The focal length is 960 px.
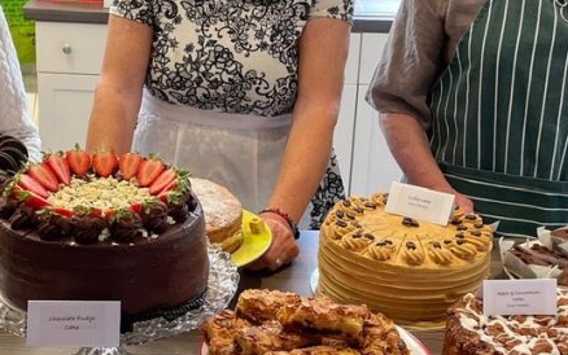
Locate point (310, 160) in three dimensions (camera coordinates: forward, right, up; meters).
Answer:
(2.01, 0.05, 0.04)

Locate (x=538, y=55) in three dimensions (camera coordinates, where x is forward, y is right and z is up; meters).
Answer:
(2.02, 0.52, 0.25)

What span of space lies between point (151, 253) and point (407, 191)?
0.62 metres

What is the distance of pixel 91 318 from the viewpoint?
1.16 m

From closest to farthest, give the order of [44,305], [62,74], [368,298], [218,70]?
[44,305] < [368,298] < [218,70] < [62,74]

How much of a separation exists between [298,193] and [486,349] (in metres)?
0.69

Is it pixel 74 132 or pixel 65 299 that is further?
pixel 74 132

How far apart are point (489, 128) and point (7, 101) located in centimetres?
109

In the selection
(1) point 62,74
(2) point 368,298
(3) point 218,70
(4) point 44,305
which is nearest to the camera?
(4) point 44,305

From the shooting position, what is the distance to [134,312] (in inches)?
47.0

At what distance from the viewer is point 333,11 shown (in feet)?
6.93

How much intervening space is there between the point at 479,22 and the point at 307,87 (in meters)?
0.38

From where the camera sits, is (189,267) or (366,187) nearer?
(189,267)

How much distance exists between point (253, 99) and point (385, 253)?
724 millimetres

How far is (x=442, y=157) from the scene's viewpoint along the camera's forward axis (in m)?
2.15

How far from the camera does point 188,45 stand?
6.96ft

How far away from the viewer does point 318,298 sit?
142cm

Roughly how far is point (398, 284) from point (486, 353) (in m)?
0.23

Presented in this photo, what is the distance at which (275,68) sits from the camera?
2.12 meters

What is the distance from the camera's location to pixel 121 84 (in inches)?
82.8

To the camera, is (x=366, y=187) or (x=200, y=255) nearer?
(x=200, y=255)

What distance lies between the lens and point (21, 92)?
2.24 meters

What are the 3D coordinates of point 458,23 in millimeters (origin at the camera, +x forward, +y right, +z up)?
(2060, 362, 322)
